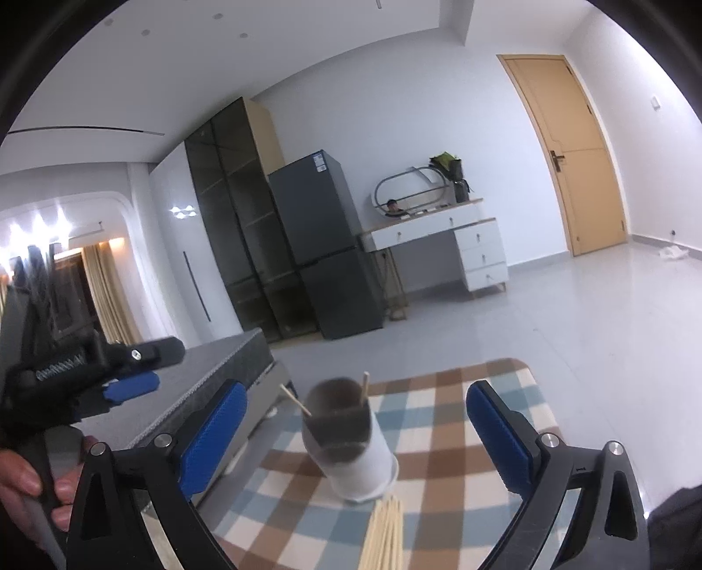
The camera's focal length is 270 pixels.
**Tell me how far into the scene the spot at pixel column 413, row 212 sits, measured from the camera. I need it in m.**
2.191

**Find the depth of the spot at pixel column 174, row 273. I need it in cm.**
245.1

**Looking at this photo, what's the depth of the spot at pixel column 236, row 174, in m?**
1.990

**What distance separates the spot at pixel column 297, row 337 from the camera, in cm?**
234.1

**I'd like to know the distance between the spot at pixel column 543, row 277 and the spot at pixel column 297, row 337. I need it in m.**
2.188

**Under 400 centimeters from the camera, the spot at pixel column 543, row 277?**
Yes

